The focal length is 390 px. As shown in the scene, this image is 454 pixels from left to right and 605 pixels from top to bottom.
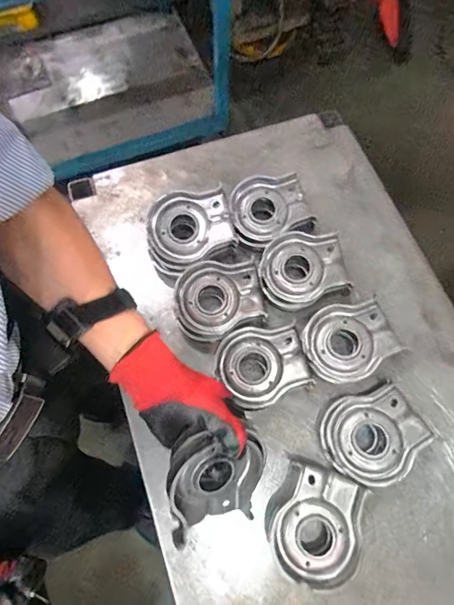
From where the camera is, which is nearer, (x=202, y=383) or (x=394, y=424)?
(x=202, y=383)

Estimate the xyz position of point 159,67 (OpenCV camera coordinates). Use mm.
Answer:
(-269, -934, 1550)

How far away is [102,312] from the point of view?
372 millimetres

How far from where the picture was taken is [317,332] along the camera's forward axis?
1.803ft

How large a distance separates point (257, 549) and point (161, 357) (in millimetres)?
300

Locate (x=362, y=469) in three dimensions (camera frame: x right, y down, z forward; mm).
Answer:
(167, 207, 483)

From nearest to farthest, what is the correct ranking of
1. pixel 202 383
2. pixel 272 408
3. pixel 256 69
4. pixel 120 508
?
pixel 202 383
pixel 272 408
pixel 120 508
pixel 256 69

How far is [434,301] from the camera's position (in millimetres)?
586

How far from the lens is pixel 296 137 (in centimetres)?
70.0

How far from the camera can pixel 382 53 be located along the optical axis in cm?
192.5

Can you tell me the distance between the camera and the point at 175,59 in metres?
1.55

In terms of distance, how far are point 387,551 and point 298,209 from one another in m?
0.48

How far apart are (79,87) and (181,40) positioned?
1.470 feet

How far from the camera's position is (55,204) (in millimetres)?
351

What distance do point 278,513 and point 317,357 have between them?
0.650ft

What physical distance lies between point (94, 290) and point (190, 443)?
0.18 m

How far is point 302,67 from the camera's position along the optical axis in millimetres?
1995

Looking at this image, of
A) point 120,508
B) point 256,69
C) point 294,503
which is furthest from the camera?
point 256,69

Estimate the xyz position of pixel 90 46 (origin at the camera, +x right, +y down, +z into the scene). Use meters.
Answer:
(-0.546, -1.022, 1.560)

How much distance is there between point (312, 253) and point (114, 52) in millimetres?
1465

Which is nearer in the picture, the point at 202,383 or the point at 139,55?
the point at 202,383

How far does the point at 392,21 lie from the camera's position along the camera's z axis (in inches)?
72.82

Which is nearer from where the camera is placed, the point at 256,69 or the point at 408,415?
the point at 408,415
